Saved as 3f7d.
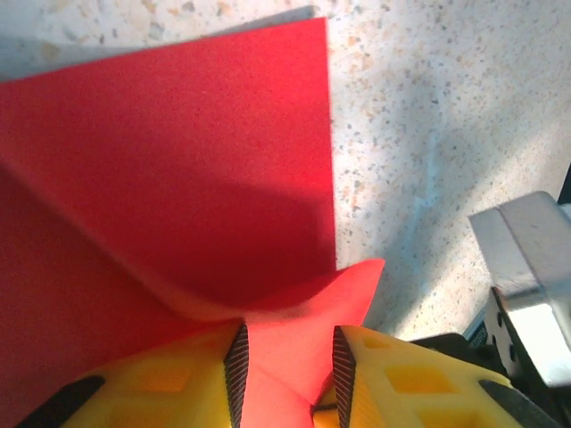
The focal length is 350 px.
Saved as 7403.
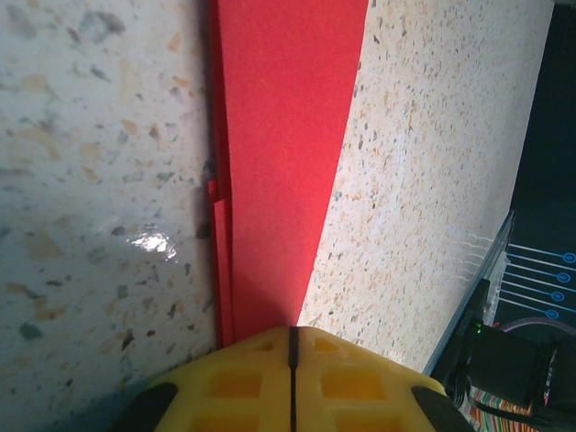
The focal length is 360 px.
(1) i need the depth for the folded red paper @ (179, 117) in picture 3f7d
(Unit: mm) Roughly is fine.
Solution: 69
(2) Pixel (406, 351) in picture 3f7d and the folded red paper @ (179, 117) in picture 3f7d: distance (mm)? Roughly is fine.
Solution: 67
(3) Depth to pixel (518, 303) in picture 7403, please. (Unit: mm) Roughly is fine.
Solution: 634
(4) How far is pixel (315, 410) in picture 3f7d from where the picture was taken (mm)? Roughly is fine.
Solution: 149
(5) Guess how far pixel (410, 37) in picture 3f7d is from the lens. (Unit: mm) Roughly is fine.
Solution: 116
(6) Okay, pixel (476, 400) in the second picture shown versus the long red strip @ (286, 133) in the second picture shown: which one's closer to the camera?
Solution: long red strip @ (286, 133) in the second picture shown
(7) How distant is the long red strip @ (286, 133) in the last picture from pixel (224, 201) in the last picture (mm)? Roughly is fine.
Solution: 19
